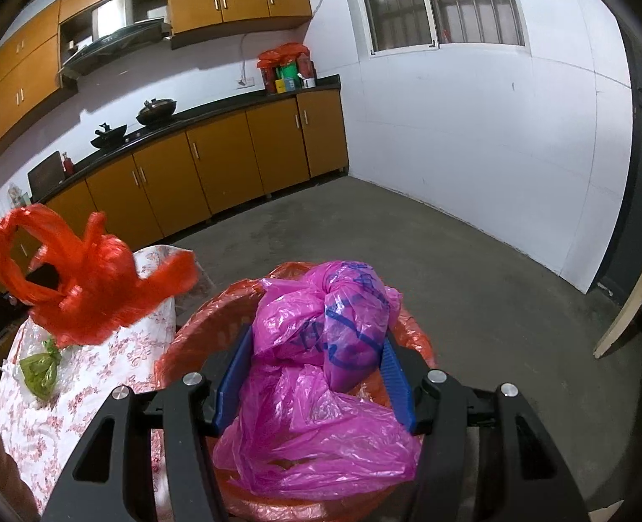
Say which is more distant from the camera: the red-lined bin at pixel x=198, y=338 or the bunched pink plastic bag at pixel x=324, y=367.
Probably the red-lined bin.

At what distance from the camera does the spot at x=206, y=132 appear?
I'd estimate 1.38 m.

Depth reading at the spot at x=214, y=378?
Looks like 0.07 m.

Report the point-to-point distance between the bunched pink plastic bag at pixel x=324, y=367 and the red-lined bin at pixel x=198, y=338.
It comes to 0.23 m.

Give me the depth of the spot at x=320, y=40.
Roughly 1.51 m from the viewpoint.

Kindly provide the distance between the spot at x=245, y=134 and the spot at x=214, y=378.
Approximately 1.75 m.

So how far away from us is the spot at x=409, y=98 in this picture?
About 1.21 m.

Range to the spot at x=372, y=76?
1.34 m.

